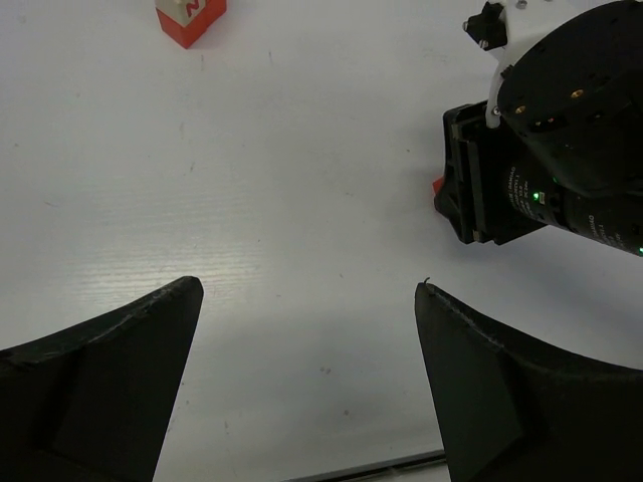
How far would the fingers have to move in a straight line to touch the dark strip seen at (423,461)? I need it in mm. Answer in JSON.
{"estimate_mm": 278}
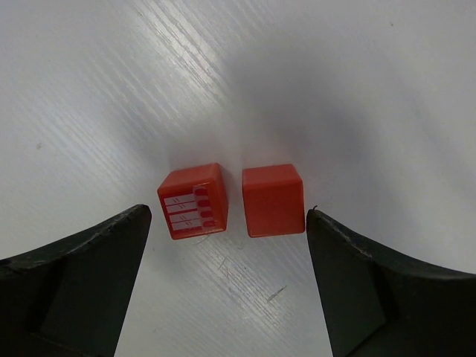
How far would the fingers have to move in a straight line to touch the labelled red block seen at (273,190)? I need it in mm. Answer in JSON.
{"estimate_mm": 27}
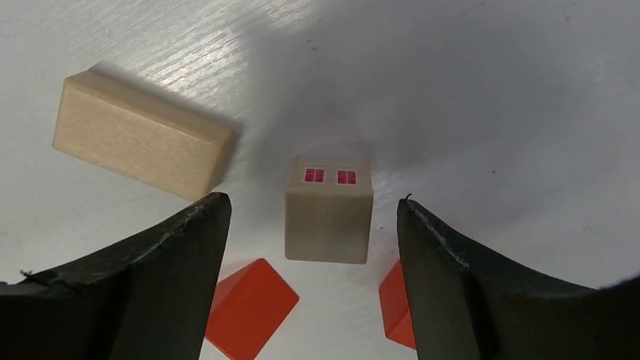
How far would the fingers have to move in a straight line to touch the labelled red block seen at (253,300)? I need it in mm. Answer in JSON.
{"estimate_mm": 61}
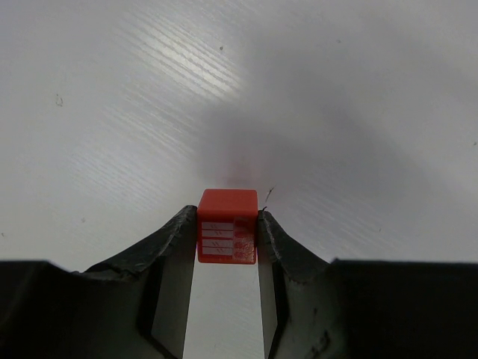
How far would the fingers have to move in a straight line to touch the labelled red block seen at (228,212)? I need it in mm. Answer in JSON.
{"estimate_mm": 14}
